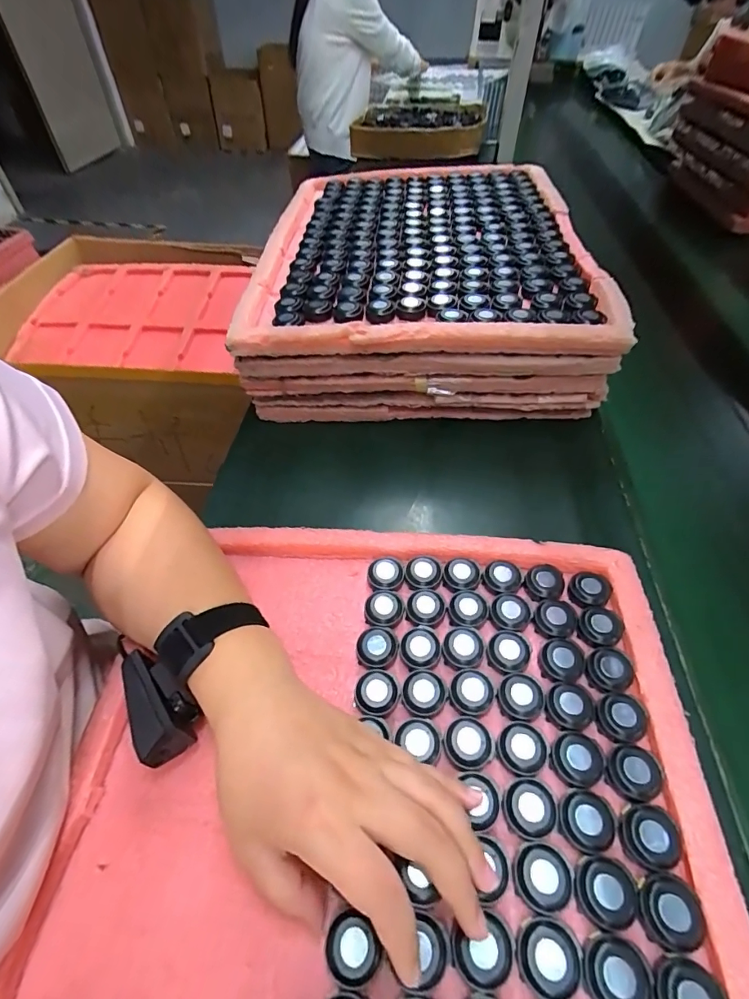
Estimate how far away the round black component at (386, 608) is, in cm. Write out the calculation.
Edges: (364, 608), (403, 608)
Real span ≈ 3.0 cm
Span in the image = 403 - 364 = 39 px
Focal length ≈ 450 px
Depth = focal length × real span / span in the image = 450 × 3.0 / 39 = 34.6 cm
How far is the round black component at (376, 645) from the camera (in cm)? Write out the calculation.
Edges: (377, 627), (377, 668)
Real span ≈ 3.0 cm
Span in the image = 668 - 627 = 41 px
Depth = focal length × real span / span in the image = 450 × 3.0 / 41 = 32.9 cm
